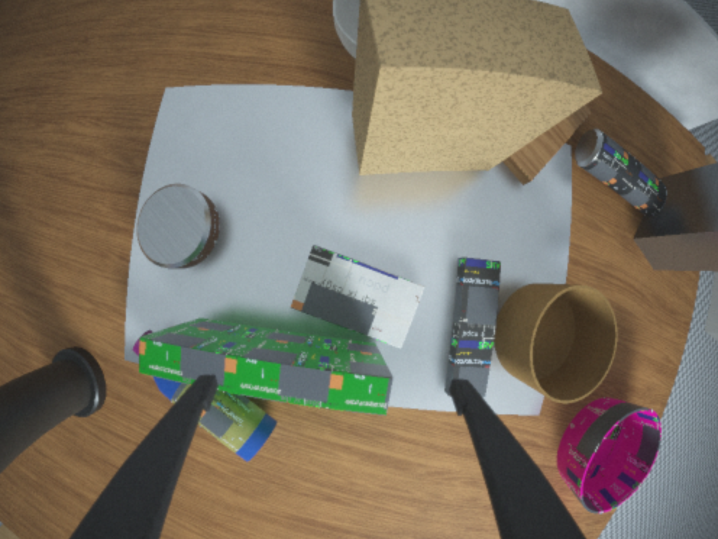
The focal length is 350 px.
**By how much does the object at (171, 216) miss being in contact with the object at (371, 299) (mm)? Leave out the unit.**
96

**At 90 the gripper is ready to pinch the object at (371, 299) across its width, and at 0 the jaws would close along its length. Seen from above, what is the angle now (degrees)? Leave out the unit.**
19

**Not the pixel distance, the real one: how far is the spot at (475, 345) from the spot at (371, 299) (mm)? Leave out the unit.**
116

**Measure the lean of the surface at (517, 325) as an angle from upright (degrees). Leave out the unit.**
0

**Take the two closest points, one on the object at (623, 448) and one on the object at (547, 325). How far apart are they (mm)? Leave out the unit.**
71

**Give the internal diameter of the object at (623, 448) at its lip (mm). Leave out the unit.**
139

